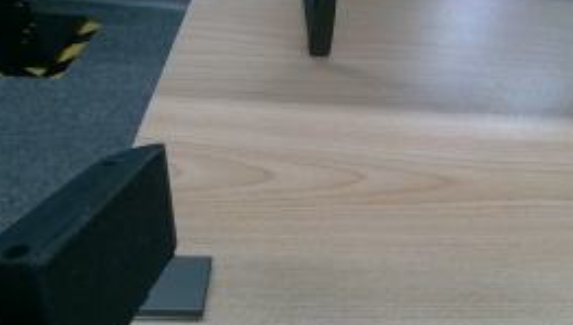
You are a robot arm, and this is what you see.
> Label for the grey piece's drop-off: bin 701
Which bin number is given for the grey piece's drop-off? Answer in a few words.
Bin 701
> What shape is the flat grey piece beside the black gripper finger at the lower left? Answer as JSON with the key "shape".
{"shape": "rectangular"}
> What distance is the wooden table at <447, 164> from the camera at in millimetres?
217 mm
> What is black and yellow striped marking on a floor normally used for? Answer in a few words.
Warning of a hazard
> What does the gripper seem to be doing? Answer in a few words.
Hovering open, holding nothing visible
